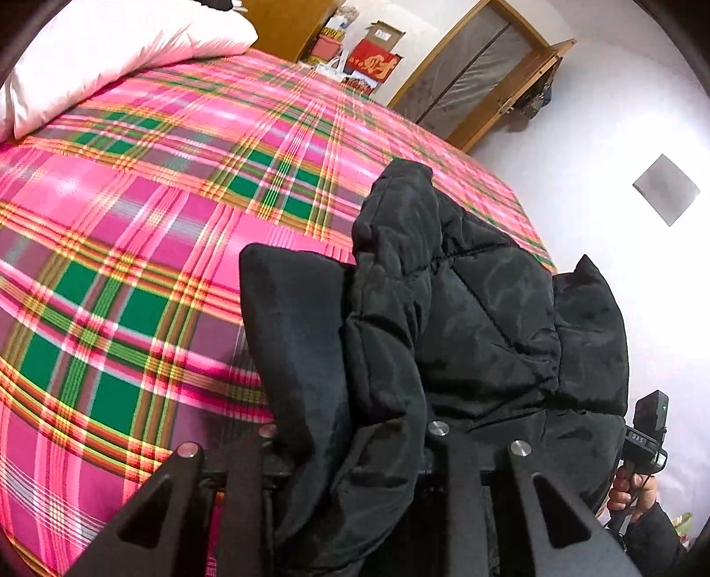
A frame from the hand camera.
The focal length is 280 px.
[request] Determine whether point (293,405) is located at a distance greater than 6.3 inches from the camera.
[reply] no
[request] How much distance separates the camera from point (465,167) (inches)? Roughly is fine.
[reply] 39 inches
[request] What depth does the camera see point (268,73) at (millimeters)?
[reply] 630 millimeters
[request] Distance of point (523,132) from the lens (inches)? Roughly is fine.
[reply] 74 inches
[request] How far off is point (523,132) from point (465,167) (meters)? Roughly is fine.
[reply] 1.69 meters
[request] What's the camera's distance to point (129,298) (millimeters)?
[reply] 164 millimeters
